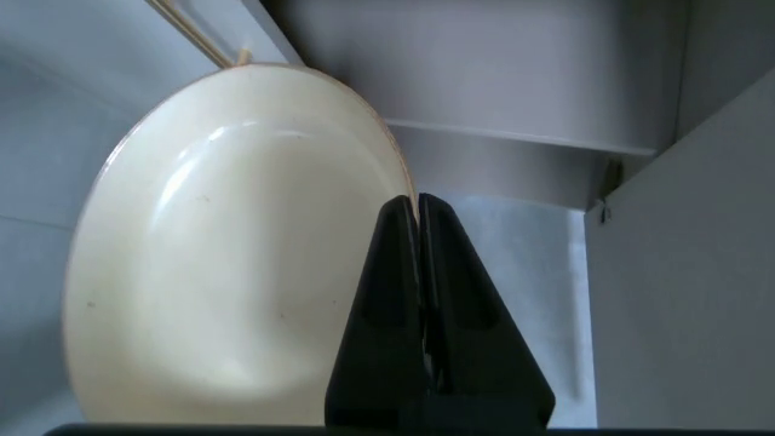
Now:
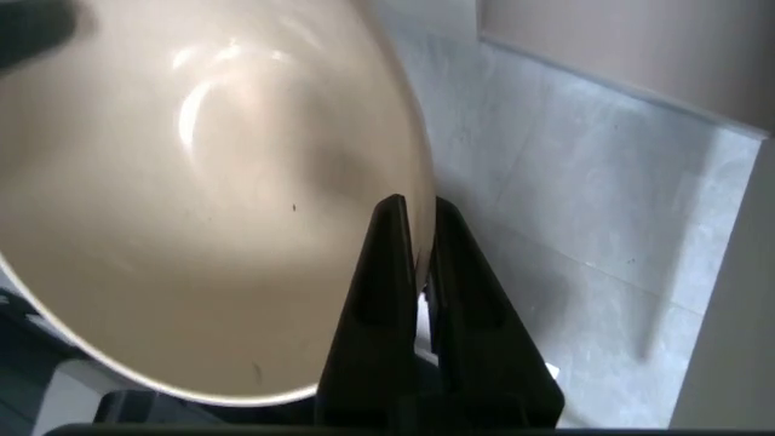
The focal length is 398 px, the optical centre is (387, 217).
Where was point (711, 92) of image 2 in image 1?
[547, 190]
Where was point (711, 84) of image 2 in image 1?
[545, 185]
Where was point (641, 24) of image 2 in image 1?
[489, 157]
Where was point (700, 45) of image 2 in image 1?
[529, 163]
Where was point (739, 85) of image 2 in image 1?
[561, 183]
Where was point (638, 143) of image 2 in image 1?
[521, 230]
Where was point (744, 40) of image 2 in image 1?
[552, 157]
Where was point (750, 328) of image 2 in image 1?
[606, 347]
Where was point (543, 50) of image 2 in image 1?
[435, 182]
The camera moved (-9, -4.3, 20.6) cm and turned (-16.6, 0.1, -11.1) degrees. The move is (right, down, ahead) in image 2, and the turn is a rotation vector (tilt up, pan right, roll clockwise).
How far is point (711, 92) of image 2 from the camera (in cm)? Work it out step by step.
Match in image 1: (547, 190)
Lens distortion: small
Without the rotation = (547, 190) rotated by (16.6, -0.1, 11.1) degrees = (568, 103)
Parallax in x = 568 - 711 = -143 px
Pixels from centre = 568 - 387 = 181 px
Depth = (focal length * move right - pixels from centre * move ahead) / parallax = (398 * (-9) - 181 * 20.6) / (-143) = (-3582 - 3728.6) / (-143) = -7310.6 / (-143) = 51.1 cm
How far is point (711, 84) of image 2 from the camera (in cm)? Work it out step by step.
Match in image 1: (545, 185)
Lens distortion: small
Without the rotation = (545, 185) rotated by (16.6, -0.1, 11.1) degrees = (568, 98)
Parallax in x = 568 - 711 = -143 px
Pixels from centre = 568 - 387 = 181 px
Depth = (focal length * move right - pixels from centre * move ahead) / parallax = (398 * (-9) - 181 * 20.6) / (-143) = (-3582 - 3728.6) / (-143) = -7310.6 / (-143) = 51.1 cm
